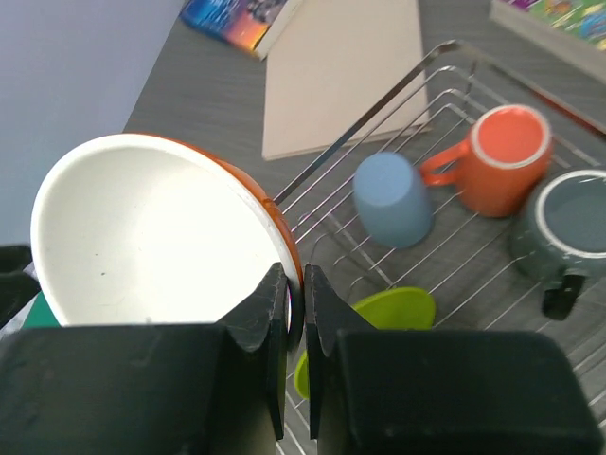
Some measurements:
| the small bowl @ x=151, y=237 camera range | 166 millimeters |
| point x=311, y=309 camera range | 97 millimeters |
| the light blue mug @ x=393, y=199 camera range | 316 millimeters |
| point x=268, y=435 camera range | 80 millimeters |
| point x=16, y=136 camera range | 565 millimeters |
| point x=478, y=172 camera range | 315 millimeters |
